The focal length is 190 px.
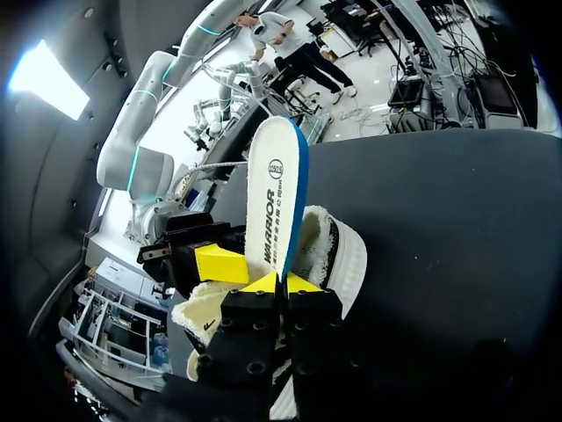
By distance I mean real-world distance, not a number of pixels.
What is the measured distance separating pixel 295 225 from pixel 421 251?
9.9 cm

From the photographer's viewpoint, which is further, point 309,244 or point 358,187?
point 358,187

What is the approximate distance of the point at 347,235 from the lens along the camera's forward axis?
126 mm

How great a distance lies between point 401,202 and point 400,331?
0.105 metres

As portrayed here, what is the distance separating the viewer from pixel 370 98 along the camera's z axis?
155.4cm

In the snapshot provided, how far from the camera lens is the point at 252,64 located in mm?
1280

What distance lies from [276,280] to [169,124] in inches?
187.32

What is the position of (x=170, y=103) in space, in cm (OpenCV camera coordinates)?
(-272.9, -252.7, 340.0)

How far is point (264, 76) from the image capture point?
413.6 centimetres

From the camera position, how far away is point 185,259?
0.572ft

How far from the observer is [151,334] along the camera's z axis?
6.361ft

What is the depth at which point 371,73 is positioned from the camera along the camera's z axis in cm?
178.0

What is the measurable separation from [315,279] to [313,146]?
240 mm

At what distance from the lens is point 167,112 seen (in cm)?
341.2

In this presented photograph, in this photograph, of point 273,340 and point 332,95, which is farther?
point 332,95

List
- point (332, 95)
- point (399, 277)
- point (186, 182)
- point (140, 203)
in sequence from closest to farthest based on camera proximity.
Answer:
point (399, 277), point (140, 203), point (332, 95), point (186, 182)

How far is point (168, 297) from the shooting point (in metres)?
2.435

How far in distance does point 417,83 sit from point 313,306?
1182 millimetres

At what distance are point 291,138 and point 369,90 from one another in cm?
221.6

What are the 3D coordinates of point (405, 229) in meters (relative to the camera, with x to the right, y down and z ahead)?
(0.099, 0.018, 0.125)

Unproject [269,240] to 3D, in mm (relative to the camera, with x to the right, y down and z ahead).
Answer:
(-9, 21, 115)

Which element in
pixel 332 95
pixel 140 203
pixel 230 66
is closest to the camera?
pixel 140 203

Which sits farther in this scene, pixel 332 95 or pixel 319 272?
pixel 332 95
